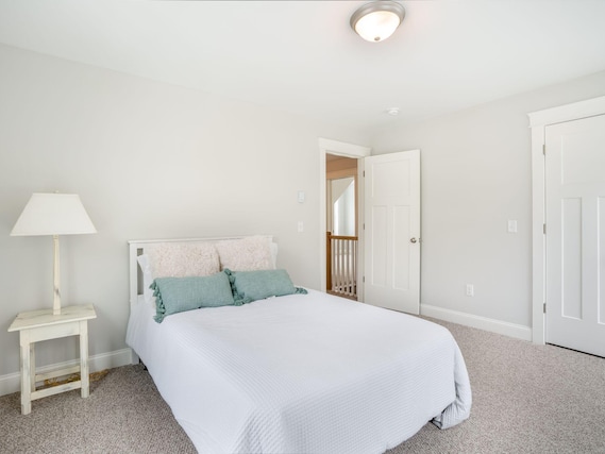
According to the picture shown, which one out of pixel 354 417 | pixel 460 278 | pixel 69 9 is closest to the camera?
pixel 354 417

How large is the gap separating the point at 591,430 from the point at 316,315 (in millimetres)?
1632

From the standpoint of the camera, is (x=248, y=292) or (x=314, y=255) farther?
(x=314, y=255)

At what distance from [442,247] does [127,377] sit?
340 cm

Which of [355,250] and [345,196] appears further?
[345,196]

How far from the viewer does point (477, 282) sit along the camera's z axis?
3.59 metres

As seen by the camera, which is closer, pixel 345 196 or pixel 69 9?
pixel 69 9

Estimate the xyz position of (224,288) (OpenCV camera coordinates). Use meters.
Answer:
(-0.58, 0.46, 2.41)

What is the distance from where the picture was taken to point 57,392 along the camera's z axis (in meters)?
2.10

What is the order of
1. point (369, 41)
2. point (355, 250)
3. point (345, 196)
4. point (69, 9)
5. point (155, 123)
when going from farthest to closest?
point (345, 196)
point (355, 250)
point (155, 123)
point (369, 41)
point (69, 9)

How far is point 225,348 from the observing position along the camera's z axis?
1.59 metres

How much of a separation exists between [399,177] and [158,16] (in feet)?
10.2

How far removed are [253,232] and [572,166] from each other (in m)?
2.96

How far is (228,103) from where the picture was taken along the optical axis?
10.5 ft

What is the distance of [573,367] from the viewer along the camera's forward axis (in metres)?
2.68

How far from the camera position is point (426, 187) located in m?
4.01

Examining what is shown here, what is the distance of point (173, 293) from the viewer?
2.20 meters

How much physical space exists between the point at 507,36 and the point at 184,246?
272 cm

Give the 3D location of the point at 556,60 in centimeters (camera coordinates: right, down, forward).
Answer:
(192, -127, 259)

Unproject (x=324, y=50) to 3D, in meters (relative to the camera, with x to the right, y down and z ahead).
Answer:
(0.15, -1.25, 2.34)

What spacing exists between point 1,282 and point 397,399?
2584 millimetres

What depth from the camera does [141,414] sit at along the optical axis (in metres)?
1.96

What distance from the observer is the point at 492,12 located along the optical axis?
1.97 metres
